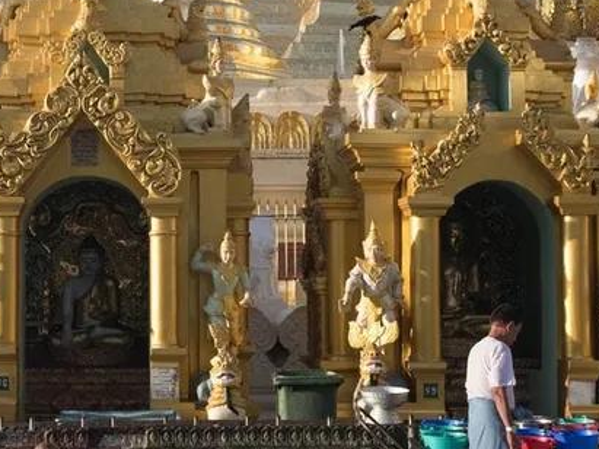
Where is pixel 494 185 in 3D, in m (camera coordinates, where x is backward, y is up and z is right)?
(-15.80, 0.36, 1.82)

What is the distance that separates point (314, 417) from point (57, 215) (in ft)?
12.0

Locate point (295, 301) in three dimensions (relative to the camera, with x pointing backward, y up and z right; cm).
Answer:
(-2058, -94, -6)

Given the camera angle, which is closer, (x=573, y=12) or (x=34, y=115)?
(x=34, y=115)

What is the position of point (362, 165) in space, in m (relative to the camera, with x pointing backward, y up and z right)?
(-15.05, 0.53, 0.56)

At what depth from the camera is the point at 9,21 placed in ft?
52.2

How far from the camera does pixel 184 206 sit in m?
14.0

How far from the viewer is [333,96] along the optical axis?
16.4 m

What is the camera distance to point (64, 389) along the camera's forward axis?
15.1 meters

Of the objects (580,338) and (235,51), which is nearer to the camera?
(580,338)

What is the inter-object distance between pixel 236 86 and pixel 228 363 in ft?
39.8

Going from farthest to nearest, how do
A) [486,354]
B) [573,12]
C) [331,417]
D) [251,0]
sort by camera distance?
[251,0] > [573,12] > [331,417] > [486,354]

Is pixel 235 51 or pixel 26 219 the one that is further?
pixel 235 51

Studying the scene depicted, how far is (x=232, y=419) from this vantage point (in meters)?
13.1

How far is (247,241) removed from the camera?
15.4m

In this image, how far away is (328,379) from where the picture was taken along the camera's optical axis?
12.8 m

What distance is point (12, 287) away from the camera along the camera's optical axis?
1384cm

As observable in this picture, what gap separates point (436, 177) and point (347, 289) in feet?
4.21

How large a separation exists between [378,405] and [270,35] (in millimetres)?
18371

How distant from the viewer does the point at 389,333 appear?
1413 centimetres

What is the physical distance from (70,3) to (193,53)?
126 centimetres

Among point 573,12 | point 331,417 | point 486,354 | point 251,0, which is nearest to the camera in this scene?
point 486,354

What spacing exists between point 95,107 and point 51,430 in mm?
3806
